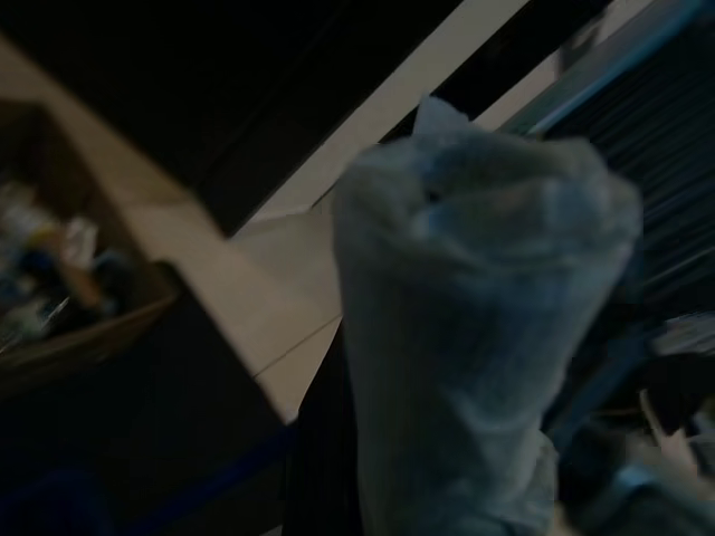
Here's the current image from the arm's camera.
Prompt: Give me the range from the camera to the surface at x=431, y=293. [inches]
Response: Approximately 3.7 inches.

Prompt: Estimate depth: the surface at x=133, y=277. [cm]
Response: Around 76.6 centimeters.

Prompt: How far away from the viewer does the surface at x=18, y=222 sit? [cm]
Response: Its depth is about 67.1 centimeters.

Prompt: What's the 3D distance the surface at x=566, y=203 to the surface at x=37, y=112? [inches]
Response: 37.1 inches or so.

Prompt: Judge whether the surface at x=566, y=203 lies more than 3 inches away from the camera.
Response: yes

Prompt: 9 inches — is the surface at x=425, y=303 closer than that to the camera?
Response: yes

